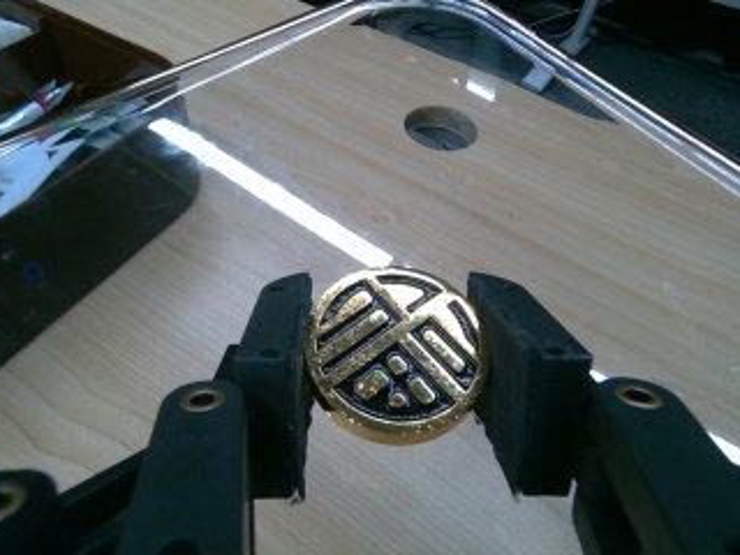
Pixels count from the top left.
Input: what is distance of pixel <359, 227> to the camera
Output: The camera is 28.1 cm from pixel <359, 227>.
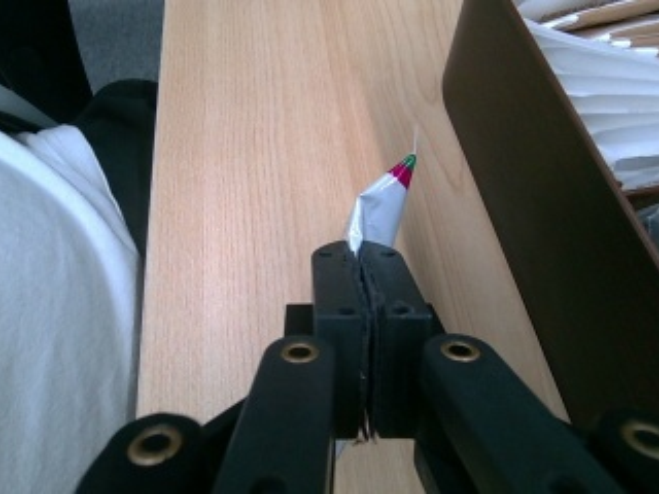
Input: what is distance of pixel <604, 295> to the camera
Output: The camera is 11.7 cm from pixel <604, 295>.
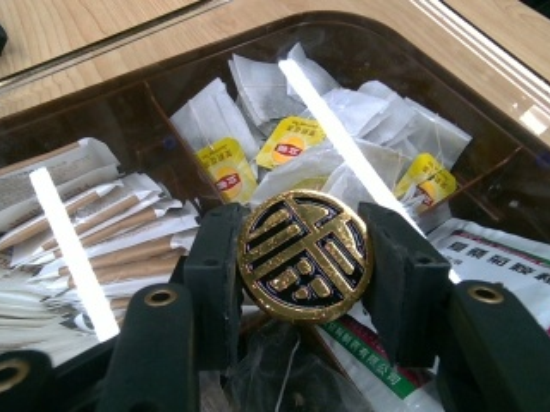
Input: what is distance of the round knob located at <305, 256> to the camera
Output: The camera is 9.0 cm from the round knob located at <305, 256>.
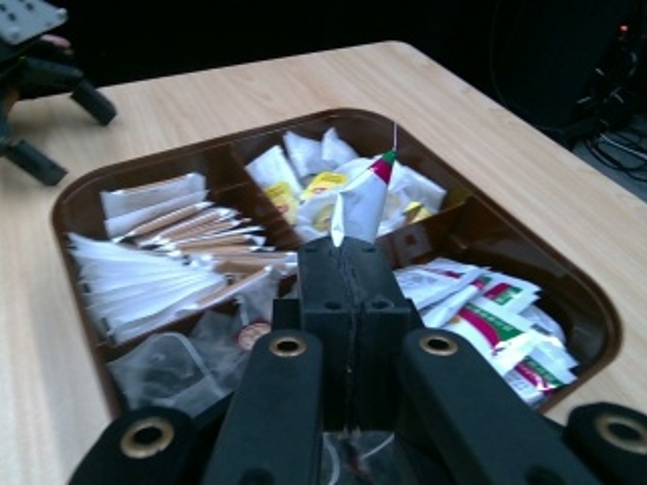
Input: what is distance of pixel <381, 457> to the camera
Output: The camera is 18.9 cm from pixel <381, 457>.
